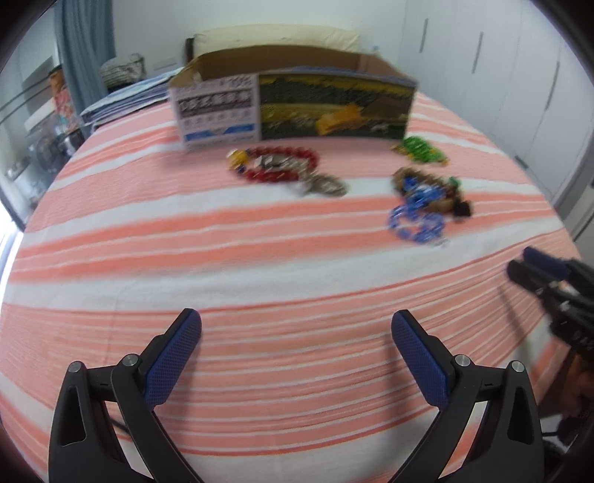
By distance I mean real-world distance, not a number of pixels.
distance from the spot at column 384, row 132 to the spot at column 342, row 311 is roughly 22.8 centimeters
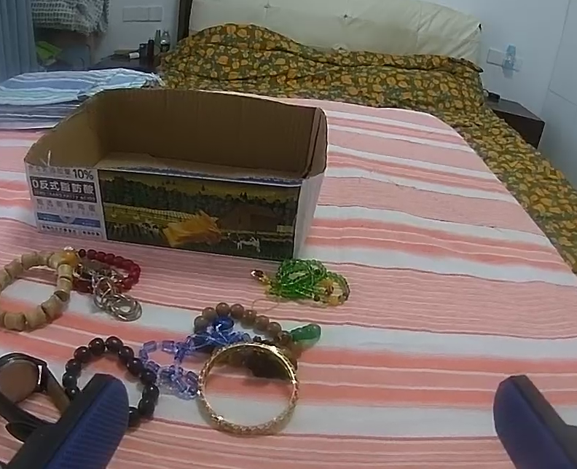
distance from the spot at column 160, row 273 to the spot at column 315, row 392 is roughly 17.7 centimeters
